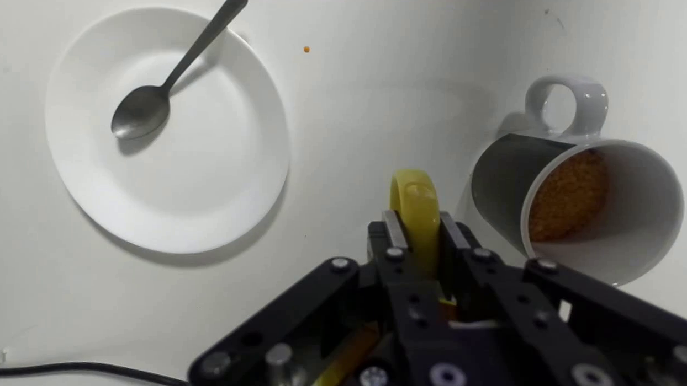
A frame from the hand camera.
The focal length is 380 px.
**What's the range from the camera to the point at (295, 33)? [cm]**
Around 28.3 cm.

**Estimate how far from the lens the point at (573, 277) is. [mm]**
Around 115 mm.

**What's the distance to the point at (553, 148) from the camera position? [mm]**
Around 219 mm.

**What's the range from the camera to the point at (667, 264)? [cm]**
Around 31.8 cm.

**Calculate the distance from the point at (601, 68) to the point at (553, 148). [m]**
Around 0.118 m.

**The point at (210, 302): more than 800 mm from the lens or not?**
No.

